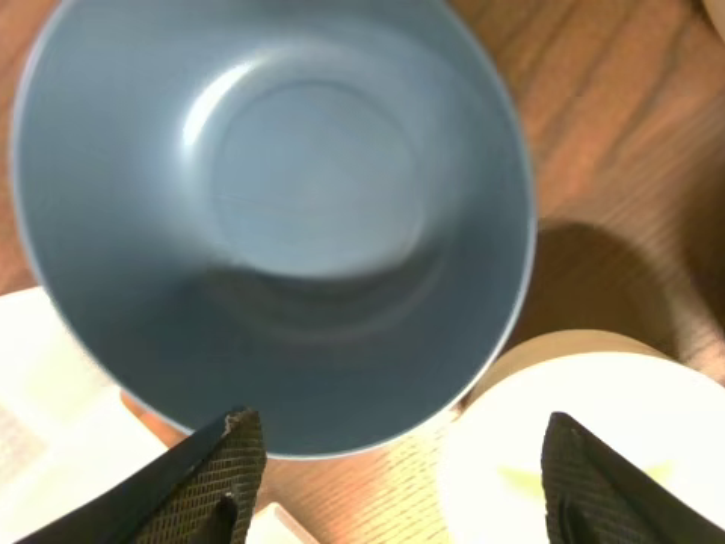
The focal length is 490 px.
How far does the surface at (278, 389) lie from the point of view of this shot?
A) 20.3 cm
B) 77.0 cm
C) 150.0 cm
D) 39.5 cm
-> A) 20.3 cm
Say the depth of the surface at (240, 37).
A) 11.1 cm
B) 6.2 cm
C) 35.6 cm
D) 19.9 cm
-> D) 19.9 cm
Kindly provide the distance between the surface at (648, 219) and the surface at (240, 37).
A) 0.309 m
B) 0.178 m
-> B) 0.178 m
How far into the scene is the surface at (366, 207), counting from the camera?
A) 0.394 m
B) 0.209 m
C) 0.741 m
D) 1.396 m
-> B) 0.209 m
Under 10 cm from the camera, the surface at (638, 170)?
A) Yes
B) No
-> B) No
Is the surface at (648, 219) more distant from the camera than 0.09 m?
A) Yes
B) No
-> A) Yes
